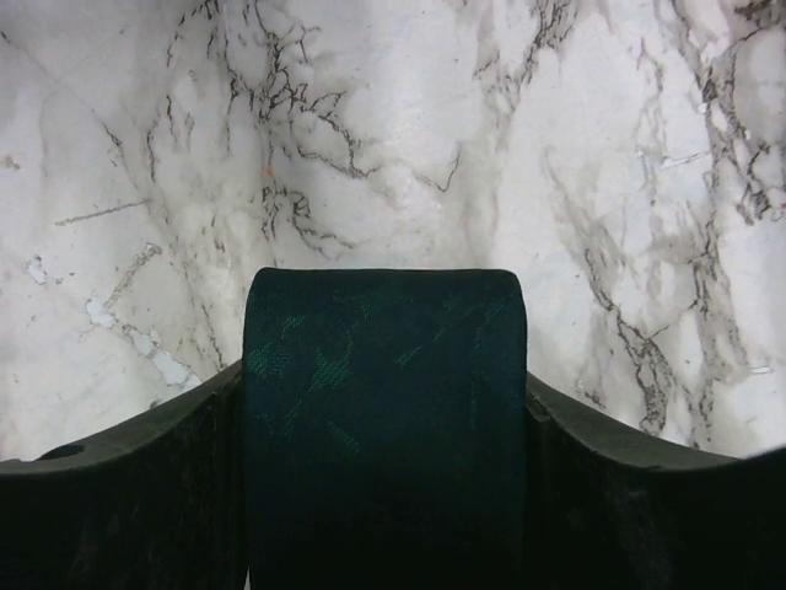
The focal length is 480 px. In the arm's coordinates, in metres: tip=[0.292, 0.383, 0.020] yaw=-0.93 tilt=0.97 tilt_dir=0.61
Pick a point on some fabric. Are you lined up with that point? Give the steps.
Fabric: pixel (383, 375)
Spot straight below the gripper: (377, 361)
Gap right in the picture: about 0.000 m
Gap up in the picture: about -0.001 m
Picture right, in the arm's axes = (cos(yaw), sin(yaw)) = (cos(-0.93), sin(-0.93)) = (0.598, -0.802)
Picture up, in the arm's axes = (-sin(yaw), cos(yaw)) = (0.802, 0.598)
Move = gap right * picture right + gap up * picture up = 0.000 * (0.598, -0.802) + (-0.001) * (0.802, 0.598) = (-0.001, -0.001) m
New position = tip + move = (0.292, 0.383) + (-0.001, -0.001) = (0.291, 0.382) m
Length of the move = sqrt((-0.001)^2 + (-0.001)^2) = 0.001 m
Lined up (within 0.02 m)? 0.001 < 0.02, so yes
